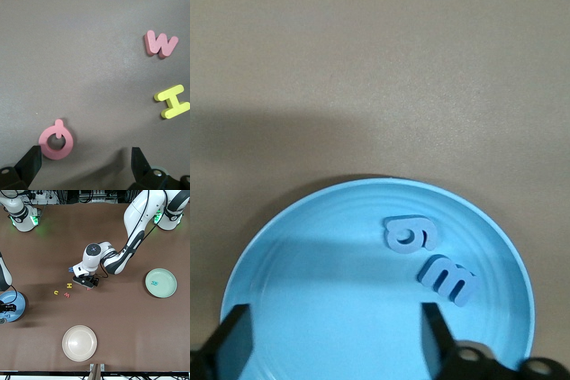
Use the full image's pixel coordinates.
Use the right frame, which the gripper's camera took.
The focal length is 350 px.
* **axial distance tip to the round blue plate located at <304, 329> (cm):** 6.6
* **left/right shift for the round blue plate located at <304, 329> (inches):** 1.0 to the left
